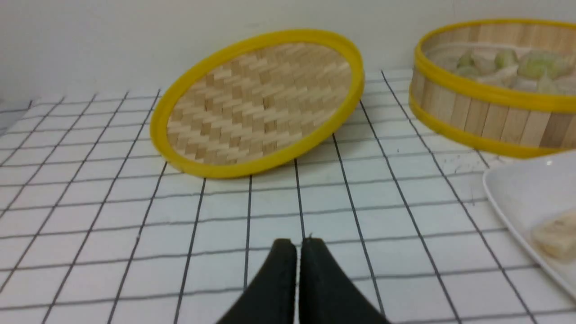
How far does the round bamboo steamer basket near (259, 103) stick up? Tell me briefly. In this pose, the height of the round bamboo steamer basket near (259, 103) is 7.8 cm.
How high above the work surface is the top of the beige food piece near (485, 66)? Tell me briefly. The top of the beige food piece near (485, 66) is 4.7 cm above the work surface.
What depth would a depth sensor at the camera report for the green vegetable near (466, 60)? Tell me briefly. Relative to the camera, the green vegetable near (466, 60) sits at a depth of 51.9 cm.
